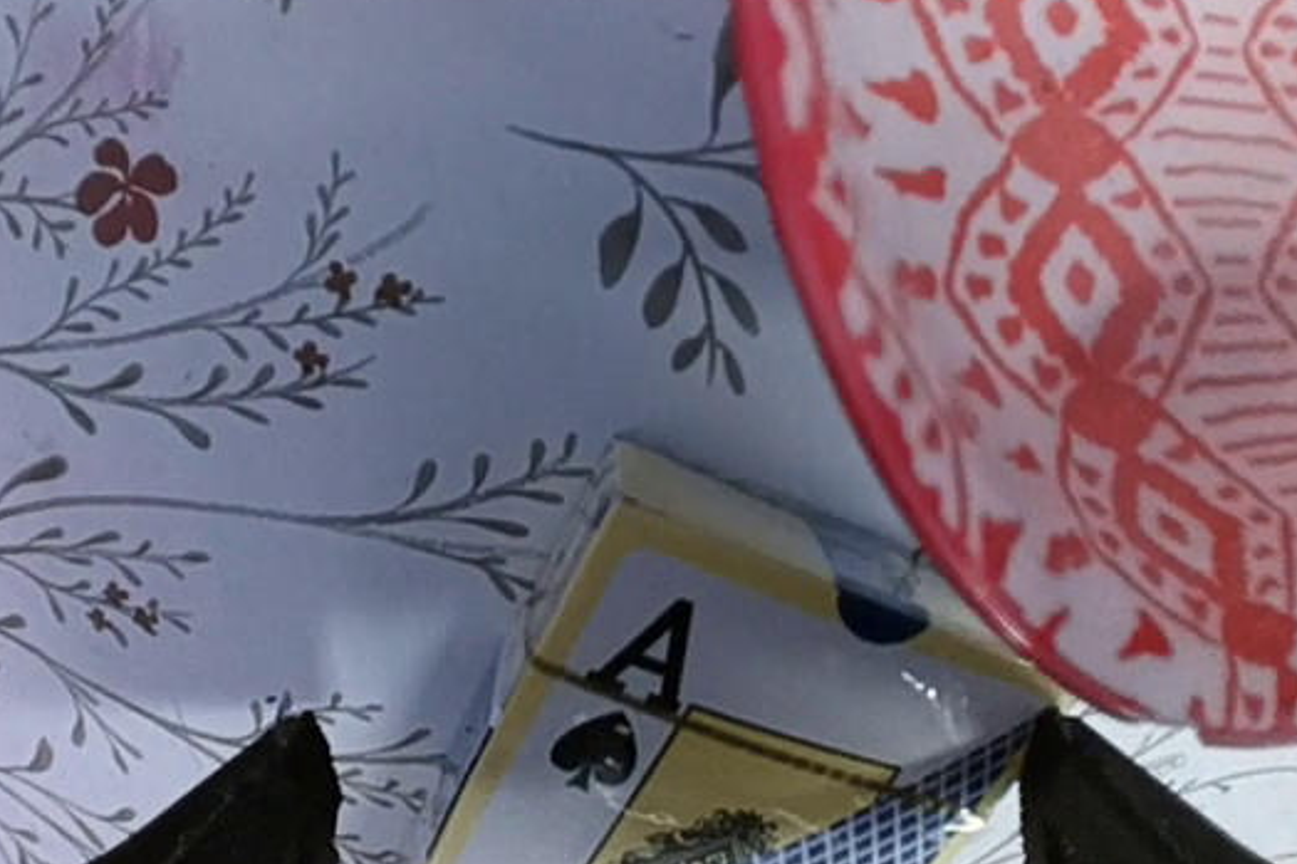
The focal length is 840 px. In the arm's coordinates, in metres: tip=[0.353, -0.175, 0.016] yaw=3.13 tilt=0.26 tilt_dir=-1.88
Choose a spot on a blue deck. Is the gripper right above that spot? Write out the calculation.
Blue deck: at (709, 805)
Going straight down, the gripper lands at: (679, 774)
Error right in the picture ~ 0.003 m
Error up in the picture ~ -0.002 m
Picture right, in the arm's axes = (cos(yaw), sin(yaw)) = (cos(3.13), sin(3.13)) = (-1.000, 0.012)
Picture up, in the arm's axes = (-sin(yaw), cos(yaw)) = (-0.012, -1.000)
Move = error right * picture right + error up * picture up = 0.003 * (-1.000, 0.012) + (-0.002) * (-0.012, -1.000) = (-0.003, 0.002) m
Target = tip + move = (0.353, -0.175) + (-0.003, 0.002) = (0.350, -0.173) m
Distance to move = sqrt((-0.003)**2 + 0.002**2) = 0.004 m
Lined up (within 0.02 m)? 0.004 < 0.02, so yes
